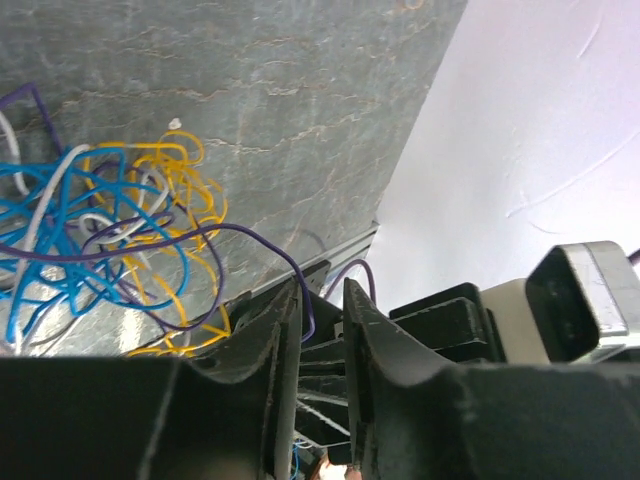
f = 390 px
Q: the depth at the surface at 270,429?
A. 33mm
B. 69mm
A: B
Q: Depth estimate for the surface at 186,332, please.
A. 144mm
B. 601mm
C. 294mm
A: C
Q: I'm trying to tell which is farther from the camera, the surface at 74,216 or the surface at 517,38.
A. the surface at 74,216
B. the surface at 517,38
A: B
